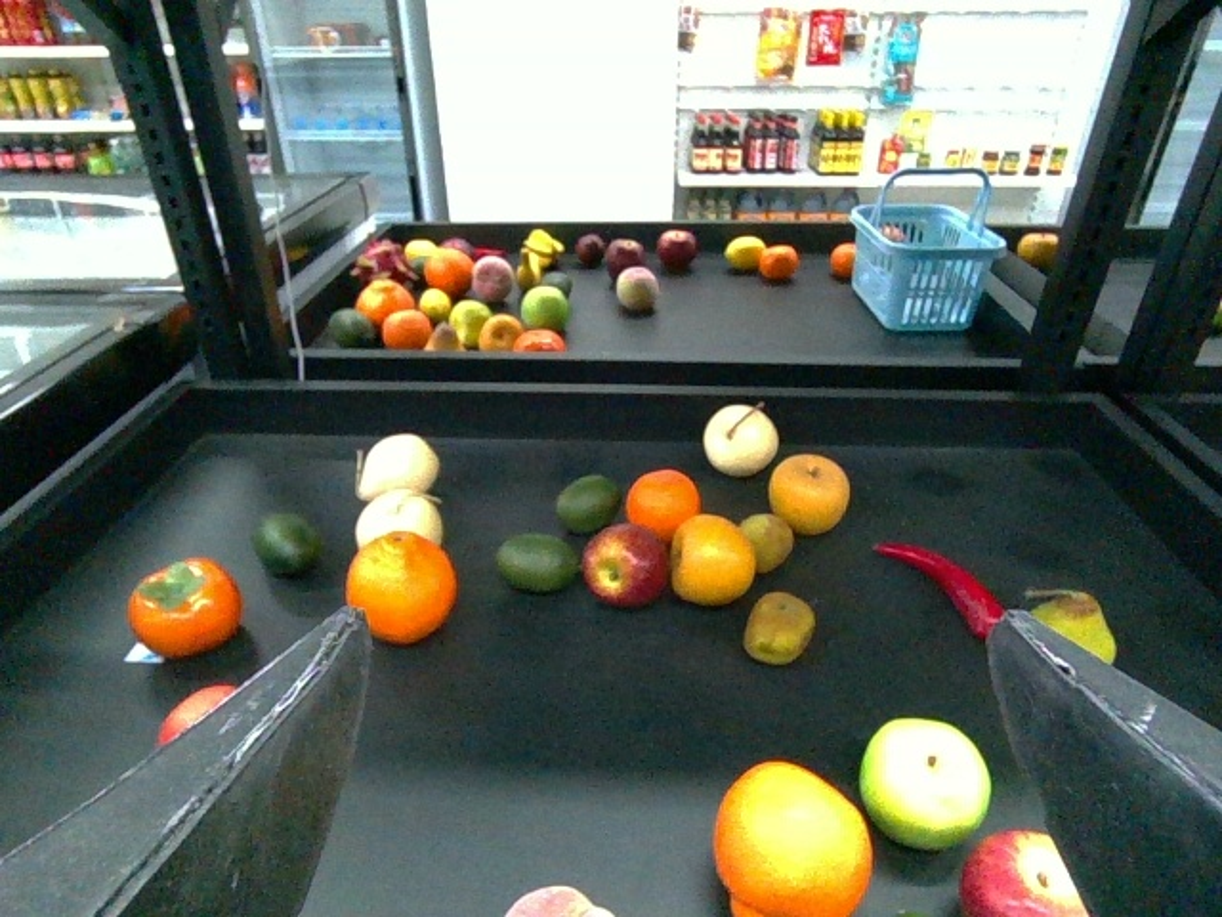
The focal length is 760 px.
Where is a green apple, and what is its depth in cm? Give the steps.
Position in the image: (927, 788)
Endpoints: (860, 784), (990, 784)
Size in the image = 990 - 860 = 130 px
True size ~ 8.5 cm
Distance = focal length * true size / size in the image = 760 * 8.5 / 130 = 49.7 cm
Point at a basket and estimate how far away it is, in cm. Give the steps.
Position in the image: (923, 281)
Endpoints: (855, 252), (1004, 248)
Size in the image = sqrt((1004 - 855)**2 + (252 - 248)**2) = 149 px
True size ~ 29.9 cm
Distance = focal length * true size / size in the image = 760 * 29.9 / 149 = 152.5 cm
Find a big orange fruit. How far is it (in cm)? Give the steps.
Position in the image: (791, 841)
Endpoints: (713, 838), (869, 838)
Size in the image = 869 - 713 = 156 px
True size ~ 9.6 cm
Distance = focal length * true size / size in the image = 760 * 9.6 / 156 = 46.8 cm
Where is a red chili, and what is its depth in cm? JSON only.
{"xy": [974, 600], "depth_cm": 72.8}
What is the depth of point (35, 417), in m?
0.823
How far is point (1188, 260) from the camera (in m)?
0.958
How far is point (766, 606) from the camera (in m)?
0.689
